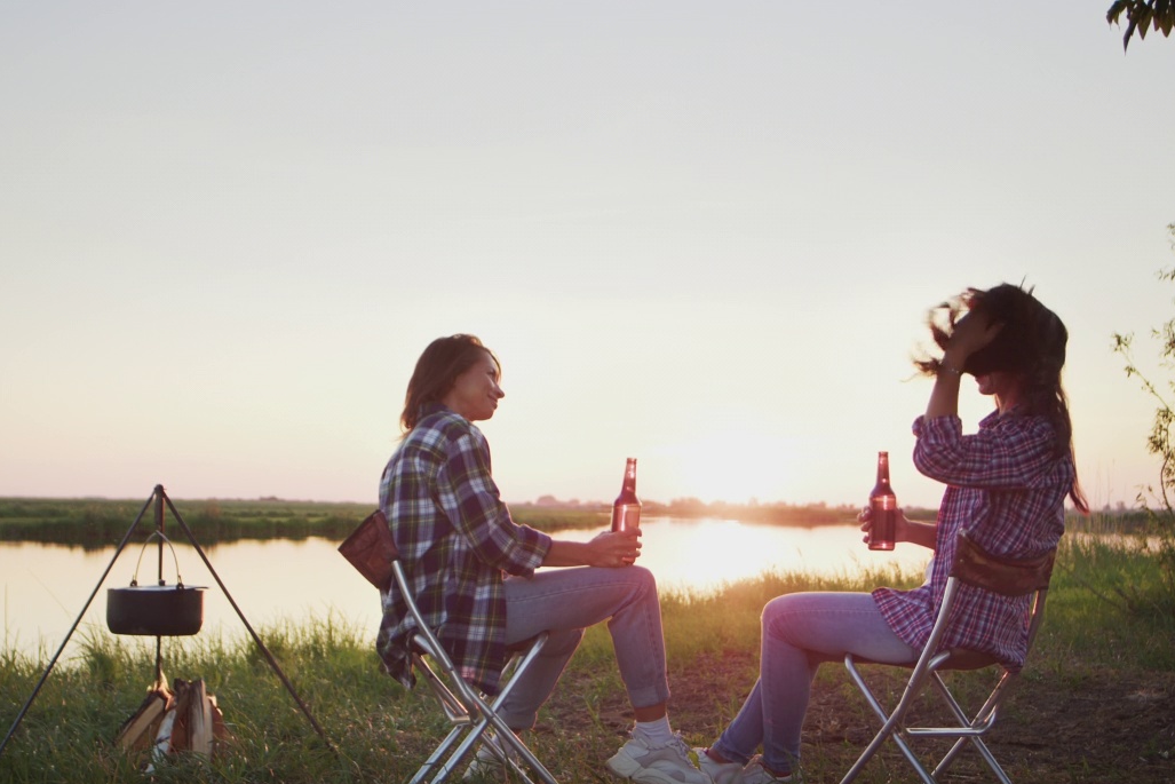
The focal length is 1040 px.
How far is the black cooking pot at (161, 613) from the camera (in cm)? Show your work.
Edges: (106, 610), (202, 610)
Real span ≈ 34.8 cm
Span in the image = 202 - 106 = 96 px
Depth = focal length * real span / span in the image = 1040 * 34.8 / 96 = 377.0 cm
